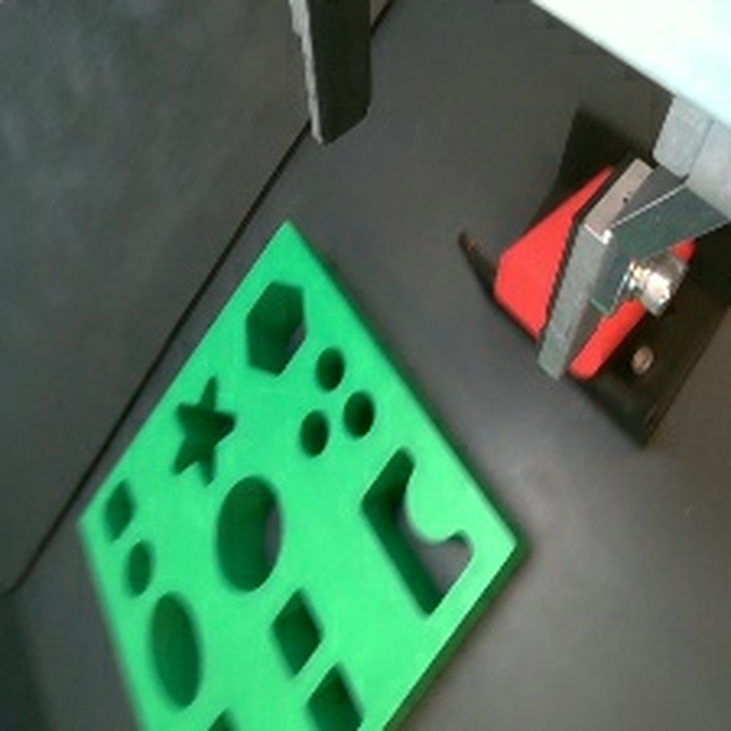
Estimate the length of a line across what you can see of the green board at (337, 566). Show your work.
Actual span ~ 24.8 cm
Edge pixels: (147, 423), (449, 650)
Span in the image = sqrt((449 - 147)**2 + (650 - 423)**2) = 378 px
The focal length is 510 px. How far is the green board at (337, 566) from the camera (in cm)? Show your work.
Distance = focal length * actual span / span in the image = 510 * 24.8 / 378 = 33.5 cm
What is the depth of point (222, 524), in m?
0.34
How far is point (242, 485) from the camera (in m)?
0.34
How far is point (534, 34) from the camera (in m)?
0.39
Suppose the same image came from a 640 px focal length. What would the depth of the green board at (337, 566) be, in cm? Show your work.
Distance = focal length * actual span / span in the image = 640 * 24.8 / 378 = 42.0 cm
